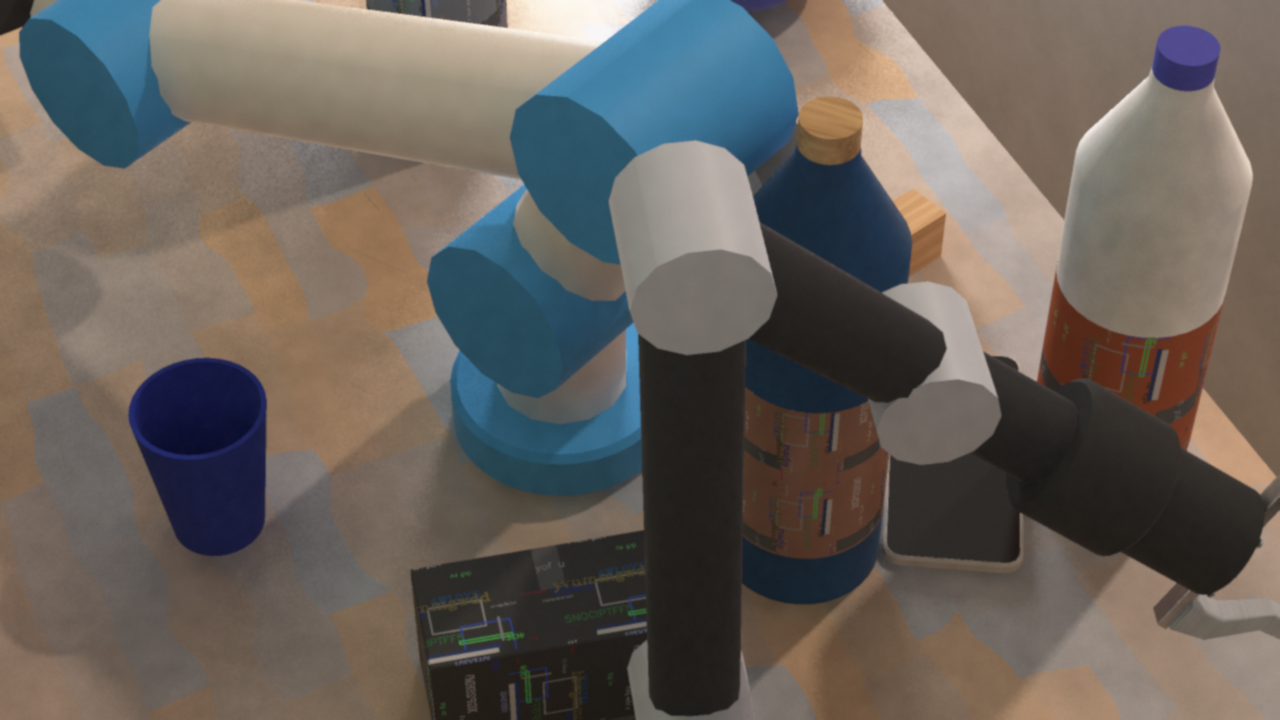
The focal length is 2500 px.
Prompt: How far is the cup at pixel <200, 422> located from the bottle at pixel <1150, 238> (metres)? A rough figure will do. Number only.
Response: 0.5

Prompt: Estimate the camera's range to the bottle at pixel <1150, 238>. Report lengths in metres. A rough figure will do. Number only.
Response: 1.2

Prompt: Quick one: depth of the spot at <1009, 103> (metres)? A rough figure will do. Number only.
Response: 2.1

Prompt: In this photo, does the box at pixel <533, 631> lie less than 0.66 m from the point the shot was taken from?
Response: nope

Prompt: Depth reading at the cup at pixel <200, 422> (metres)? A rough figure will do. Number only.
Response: 1.4

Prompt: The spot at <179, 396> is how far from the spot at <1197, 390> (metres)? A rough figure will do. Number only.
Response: 0.5

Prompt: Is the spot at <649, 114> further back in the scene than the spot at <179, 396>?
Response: nope

